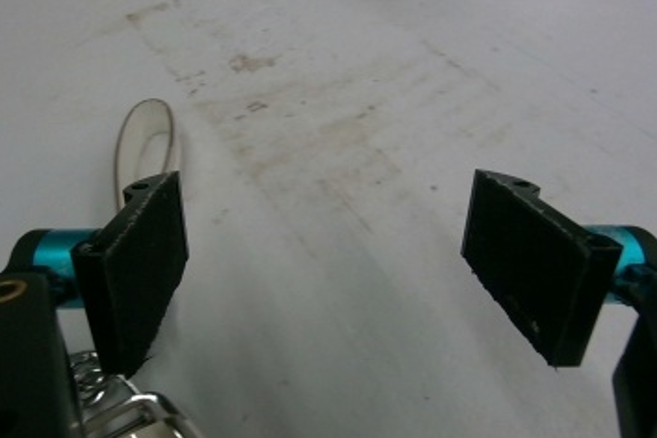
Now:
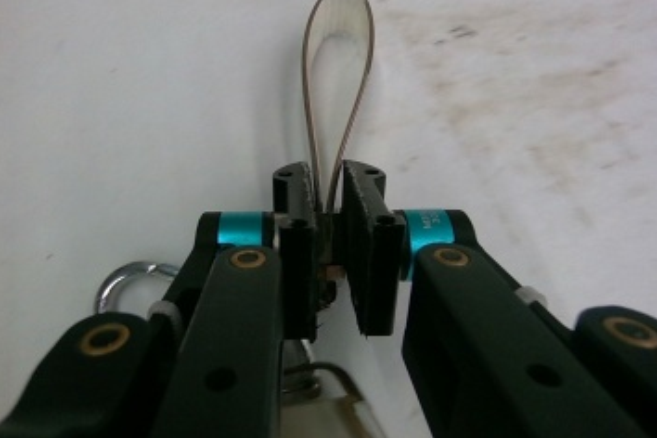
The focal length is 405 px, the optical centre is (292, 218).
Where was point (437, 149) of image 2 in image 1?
[243, 199]
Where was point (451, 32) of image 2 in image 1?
[248, 108]
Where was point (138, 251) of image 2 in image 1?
out of view
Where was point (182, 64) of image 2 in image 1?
[23, 178]
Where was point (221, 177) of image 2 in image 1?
hidden
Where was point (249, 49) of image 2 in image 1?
[82, 155]
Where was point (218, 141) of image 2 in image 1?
hidden
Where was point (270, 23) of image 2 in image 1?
[98, 131]
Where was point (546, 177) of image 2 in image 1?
[333, 201]
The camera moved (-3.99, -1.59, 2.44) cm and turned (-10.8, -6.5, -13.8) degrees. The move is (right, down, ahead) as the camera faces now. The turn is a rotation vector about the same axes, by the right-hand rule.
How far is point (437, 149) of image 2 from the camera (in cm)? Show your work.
Match in image 1: (243, 199)
Lens distortion: small
Corrected for the turn = (243, 199) rotated by (10.8, 6.5, 13.8) degrees = (304, 116)
Parallax in x = 304 - 437 = -133 px
Pixels from centre = 304 - 292 = 12 px
Depth = (focal length * move right - pixels from centre * move ahead) / parallax = (405 * (-3.99) - 12 * 2.44) / (-133) = (-1615.95 - 29.28) / (-133) = -1645.23 / (-133) = 12.4 cm
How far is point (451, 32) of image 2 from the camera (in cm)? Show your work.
Match in image 1: (248, 108)
Lens distortion: small
Corrected for the turn = (248, 108) rotated by (10.8, 6.5, 13.8) degrees = (331, 19)
Parallax in x = 331 - 451 = -120 px
Pixels from centre = 331 - 292 = 39 px
Depth = (focal length * move right - pixels from centre * move ahead) / parallax = (405 * (-3.99) - 39 * 2.44) / (-120) = (-1615.95 - 95.16) / (-120) = -1711.11 / (-120) = 14.3 cm
